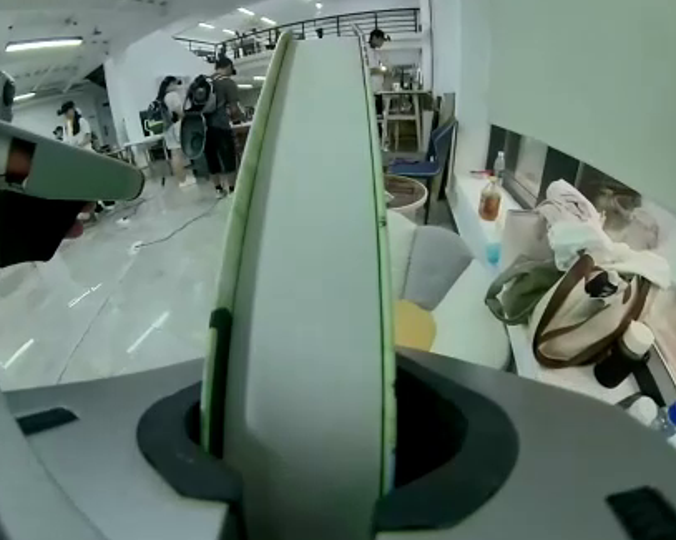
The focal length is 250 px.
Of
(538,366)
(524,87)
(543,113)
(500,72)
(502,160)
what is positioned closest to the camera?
(538,366)

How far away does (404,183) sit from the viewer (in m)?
1.46

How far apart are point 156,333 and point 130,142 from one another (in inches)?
177.15

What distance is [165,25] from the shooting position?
211.9 centimetres

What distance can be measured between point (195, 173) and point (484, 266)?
12.864 ft

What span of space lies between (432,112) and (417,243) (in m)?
2.35

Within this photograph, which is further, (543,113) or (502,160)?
(502,160)

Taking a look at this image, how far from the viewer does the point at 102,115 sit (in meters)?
3.08

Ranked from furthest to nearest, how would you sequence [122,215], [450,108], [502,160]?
[122,215]
[450,108]
[502,160]

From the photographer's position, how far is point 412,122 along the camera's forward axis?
9.042 ft

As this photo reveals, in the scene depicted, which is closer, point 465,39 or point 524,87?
point 524,87

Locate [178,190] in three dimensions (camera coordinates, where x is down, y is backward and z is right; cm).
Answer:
(-108.1, -311.5, -233.0)

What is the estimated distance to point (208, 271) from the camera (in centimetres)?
160.7

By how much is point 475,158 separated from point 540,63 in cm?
99.7

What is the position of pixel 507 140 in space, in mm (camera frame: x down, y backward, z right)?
(-850, -1419, 1211)

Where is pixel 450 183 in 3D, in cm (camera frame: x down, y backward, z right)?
(-66.6, -184.7, 92.2)

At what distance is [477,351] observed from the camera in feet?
2.27

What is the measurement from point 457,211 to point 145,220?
308.3cm

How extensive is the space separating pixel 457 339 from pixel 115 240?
2910 mm

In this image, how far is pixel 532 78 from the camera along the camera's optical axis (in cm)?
74.1

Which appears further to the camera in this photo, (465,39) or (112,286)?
(112,286)

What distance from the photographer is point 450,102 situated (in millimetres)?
1783

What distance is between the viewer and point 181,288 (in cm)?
147.2
